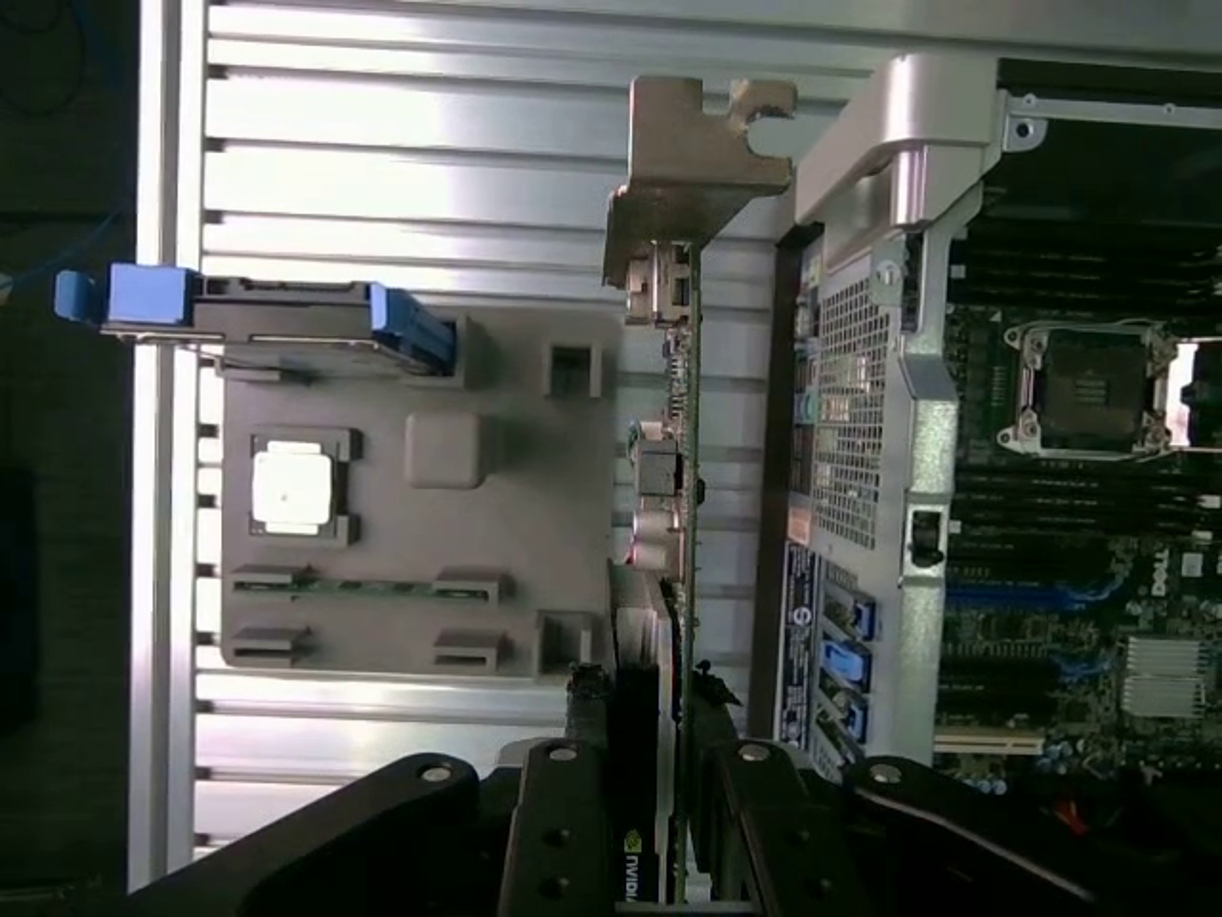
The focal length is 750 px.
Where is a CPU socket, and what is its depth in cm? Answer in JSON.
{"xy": [1093, 381], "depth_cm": 41.2}
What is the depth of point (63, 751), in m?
1.264
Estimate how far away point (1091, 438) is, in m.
0.414
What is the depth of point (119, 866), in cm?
127.0
